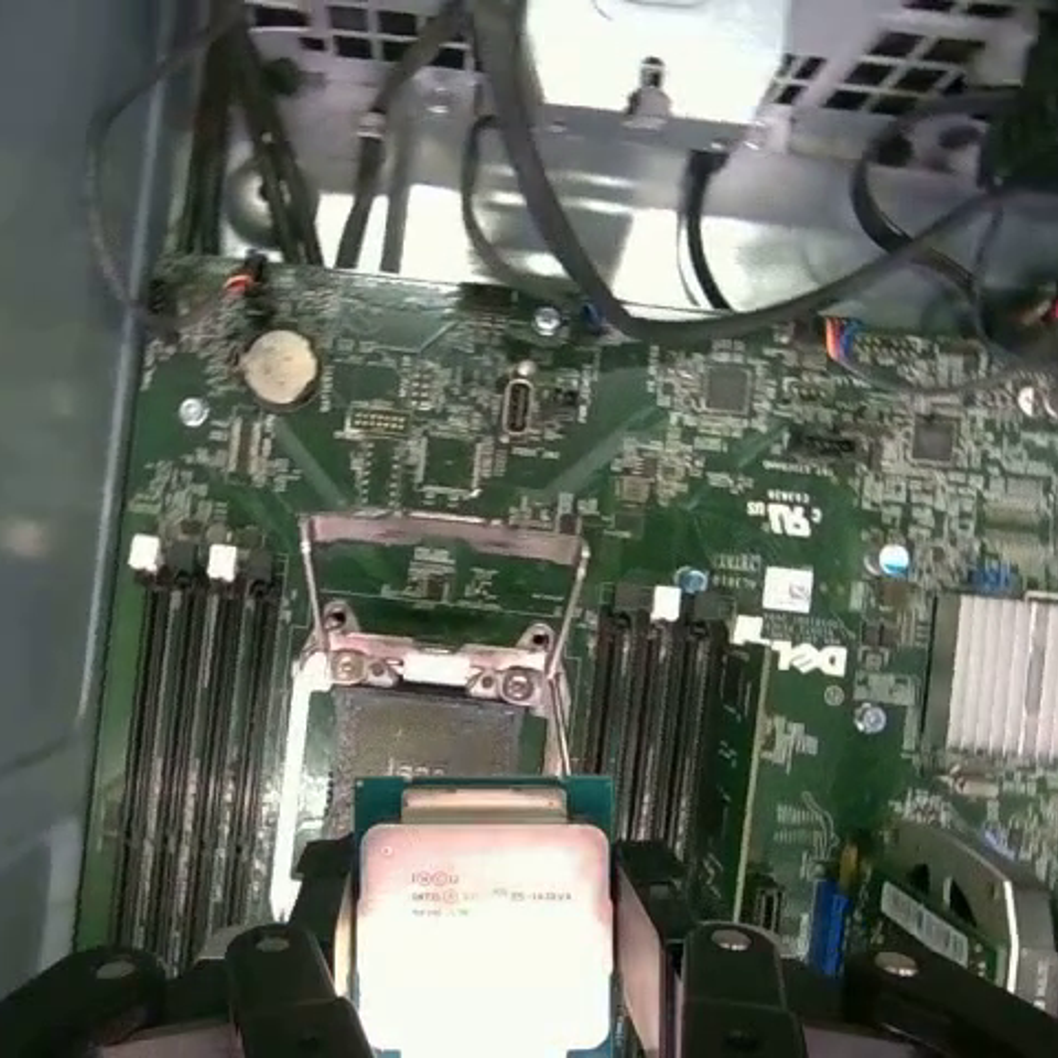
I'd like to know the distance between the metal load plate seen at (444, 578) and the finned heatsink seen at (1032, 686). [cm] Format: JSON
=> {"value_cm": 16.1}
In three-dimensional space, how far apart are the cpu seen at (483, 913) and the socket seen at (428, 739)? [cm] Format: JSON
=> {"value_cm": 9.6}
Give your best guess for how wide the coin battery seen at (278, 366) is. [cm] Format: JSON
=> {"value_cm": 2.1}
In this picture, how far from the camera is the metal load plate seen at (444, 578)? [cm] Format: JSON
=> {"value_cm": 24.3}
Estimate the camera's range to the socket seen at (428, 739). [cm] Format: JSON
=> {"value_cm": 23.7}
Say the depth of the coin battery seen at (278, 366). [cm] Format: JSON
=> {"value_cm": 23.8}
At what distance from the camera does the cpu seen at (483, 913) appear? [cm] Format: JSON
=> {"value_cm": 14.2}
